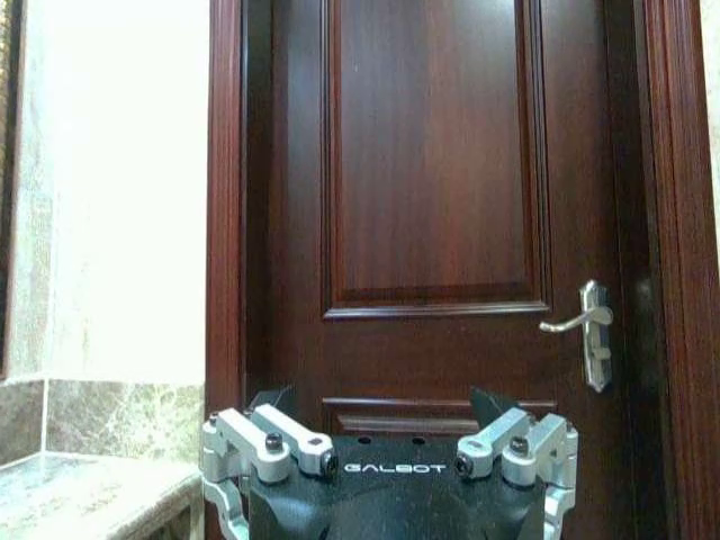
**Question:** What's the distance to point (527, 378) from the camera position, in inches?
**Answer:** Approximately 26.8 in.

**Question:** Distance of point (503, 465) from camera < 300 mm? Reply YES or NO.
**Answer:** YES

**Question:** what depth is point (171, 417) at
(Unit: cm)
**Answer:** 69.4 cm from the camera.

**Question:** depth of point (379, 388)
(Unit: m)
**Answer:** Roughly 0.736 m from the viewpoint.

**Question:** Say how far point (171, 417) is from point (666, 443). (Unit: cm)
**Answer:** About 84.1 cm, straight-line.

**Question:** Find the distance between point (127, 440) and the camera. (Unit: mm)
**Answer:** Around 707 mm.

